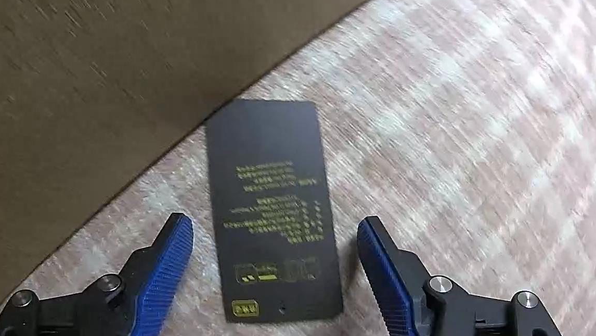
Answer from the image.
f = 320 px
Q: what depth is the black card seen at [268, 186] at
Reply in plain English.
A: From where the picture was taken, the black card seen at [268, 186] is about 13.7 centimeters away.
Q: What gripper opening do I need for the black card seen at [268, 186]? Reply in plain English.
A: The true width of the black card seen at [268, 186] is 5.1 centimeters.
